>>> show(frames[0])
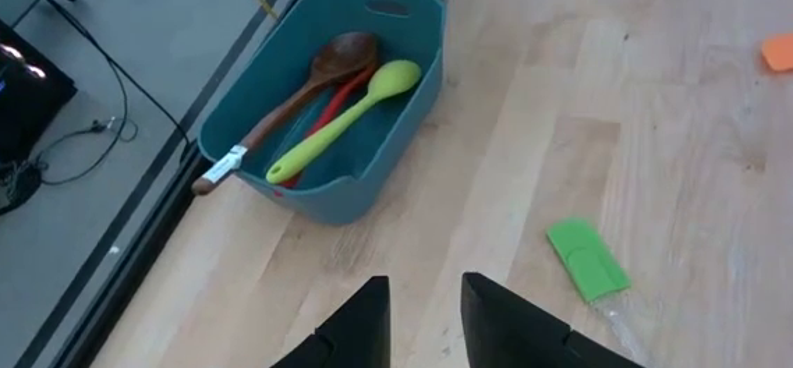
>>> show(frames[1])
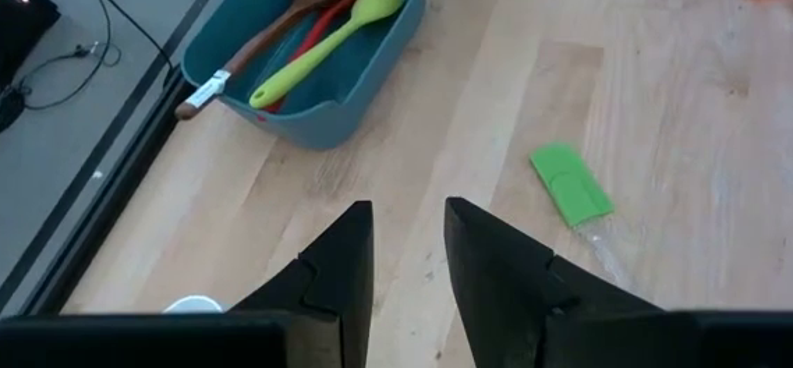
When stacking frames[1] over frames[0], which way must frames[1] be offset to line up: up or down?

down

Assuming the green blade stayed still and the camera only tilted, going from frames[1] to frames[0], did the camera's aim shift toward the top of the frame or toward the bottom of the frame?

toward the top of the frame

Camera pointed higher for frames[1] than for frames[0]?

no

